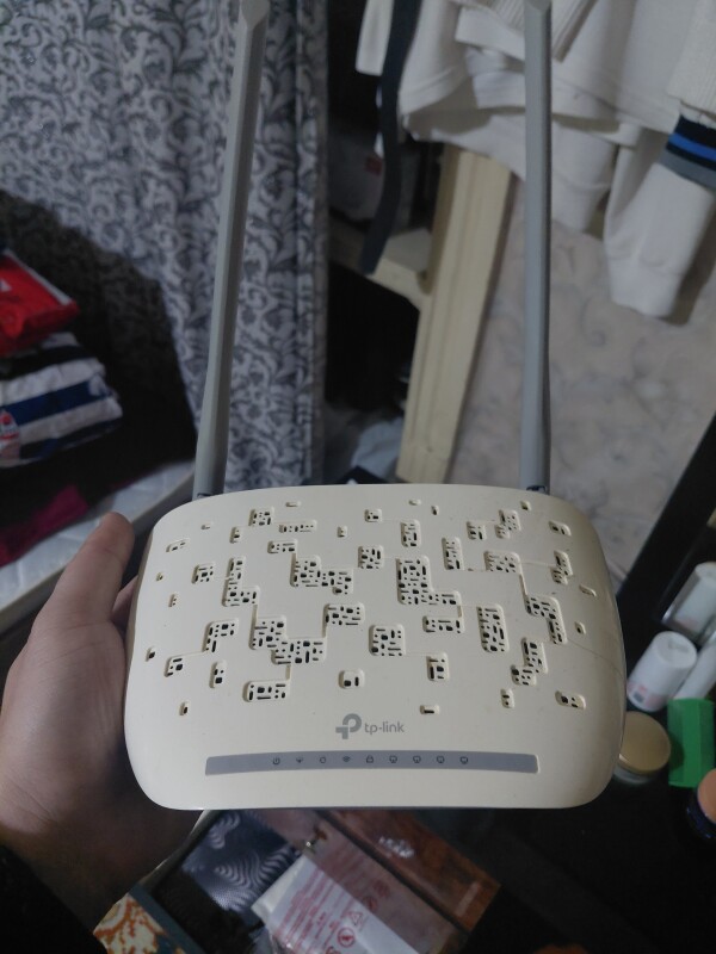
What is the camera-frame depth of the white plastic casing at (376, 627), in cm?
28.2
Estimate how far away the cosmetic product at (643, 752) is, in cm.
65.8
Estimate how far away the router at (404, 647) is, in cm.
28.2
